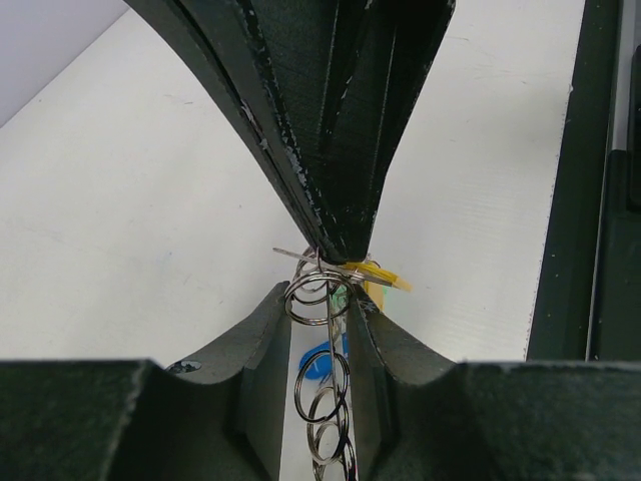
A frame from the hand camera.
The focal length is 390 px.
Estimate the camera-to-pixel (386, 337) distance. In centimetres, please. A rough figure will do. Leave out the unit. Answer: 9
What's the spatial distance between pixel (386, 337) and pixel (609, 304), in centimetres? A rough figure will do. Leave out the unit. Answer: 24
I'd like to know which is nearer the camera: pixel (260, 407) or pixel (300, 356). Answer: pixel (260, 407)
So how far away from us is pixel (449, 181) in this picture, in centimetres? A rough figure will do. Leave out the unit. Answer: 34
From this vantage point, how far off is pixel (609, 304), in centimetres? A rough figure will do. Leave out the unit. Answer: 26
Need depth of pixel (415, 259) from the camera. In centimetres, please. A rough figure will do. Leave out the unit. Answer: 31
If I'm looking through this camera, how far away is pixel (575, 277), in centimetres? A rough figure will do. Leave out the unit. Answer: 28
